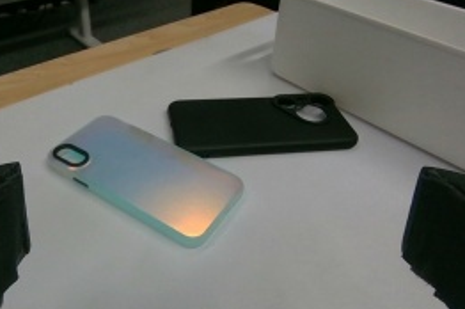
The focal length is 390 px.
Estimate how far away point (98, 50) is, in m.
0.505
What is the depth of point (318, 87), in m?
0.392
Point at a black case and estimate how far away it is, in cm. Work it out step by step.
Position in the image: (260, 123)
Edge pixels: (170, 130), (345, 120)
Apparent span = √((345 - 170)² + (130 - 120)²) = 175 px
Real span ≈ 16.3 cm
Distance from the camera = focal length · real span / apparent span = 390 · 16.3 / 175 = 36.3 cm
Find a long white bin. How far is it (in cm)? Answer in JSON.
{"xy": [425, 66], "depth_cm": 30.6}
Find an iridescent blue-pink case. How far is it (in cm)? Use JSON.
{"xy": [149, 180], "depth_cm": 29.0}
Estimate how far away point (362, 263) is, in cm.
25.2
